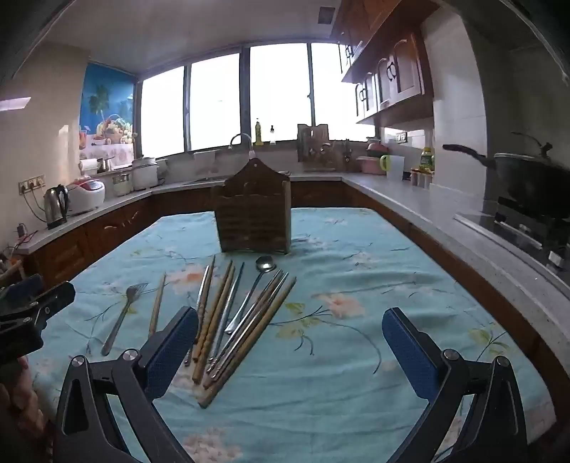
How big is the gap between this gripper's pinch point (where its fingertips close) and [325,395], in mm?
112

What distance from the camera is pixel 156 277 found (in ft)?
1.245

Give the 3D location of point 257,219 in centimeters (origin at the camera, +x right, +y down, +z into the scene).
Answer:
(-6.4, -5.1, 43.7)

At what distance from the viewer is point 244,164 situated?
192.7 cm

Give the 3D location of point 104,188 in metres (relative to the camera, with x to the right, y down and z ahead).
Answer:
(-1.270, -0.386, 1.067)

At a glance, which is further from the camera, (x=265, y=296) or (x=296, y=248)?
(x=296, y=248)

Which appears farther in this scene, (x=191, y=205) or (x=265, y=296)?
(x=191, y=205)

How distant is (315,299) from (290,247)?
0.205 m

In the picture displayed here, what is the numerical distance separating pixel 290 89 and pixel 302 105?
0.216 metres

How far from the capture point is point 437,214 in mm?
520

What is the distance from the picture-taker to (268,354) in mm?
219

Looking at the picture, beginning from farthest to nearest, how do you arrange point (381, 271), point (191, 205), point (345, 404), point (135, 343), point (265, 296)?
point (191, 205) > point (381, 271) > point (265, 296) > point (135, 343) > point (345, 404)

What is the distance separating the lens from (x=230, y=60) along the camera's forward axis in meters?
1.687

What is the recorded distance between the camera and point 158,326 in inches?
9.90

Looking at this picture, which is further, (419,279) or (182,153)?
(182,153)

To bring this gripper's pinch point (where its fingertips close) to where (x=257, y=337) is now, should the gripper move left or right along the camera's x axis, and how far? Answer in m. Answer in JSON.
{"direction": "left", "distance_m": 0.039}

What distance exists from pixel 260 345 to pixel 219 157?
6.669 feet

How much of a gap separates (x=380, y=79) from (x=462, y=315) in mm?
1474

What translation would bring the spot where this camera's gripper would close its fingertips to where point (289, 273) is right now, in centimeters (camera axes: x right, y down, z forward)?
(-0.1, 1.5, 26.3)

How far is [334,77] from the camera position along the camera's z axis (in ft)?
5.680

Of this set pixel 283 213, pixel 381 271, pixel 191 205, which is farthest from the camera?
pixel 191 205

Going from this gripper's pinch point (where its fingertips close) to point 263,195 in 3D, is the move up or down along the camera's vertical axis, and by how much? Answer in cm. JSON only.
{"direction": "up", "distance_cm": 13.6}

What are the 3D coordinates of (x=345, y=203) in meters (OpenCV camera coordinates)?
(0.351, -0.259, 1.343)

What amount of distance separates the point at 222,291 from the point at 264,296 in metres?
0.072

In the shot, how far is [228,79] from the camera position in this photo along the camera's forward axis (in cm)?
177.9

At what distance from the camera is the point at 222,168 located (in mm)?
1948

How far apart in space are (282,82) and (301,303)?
2278mm
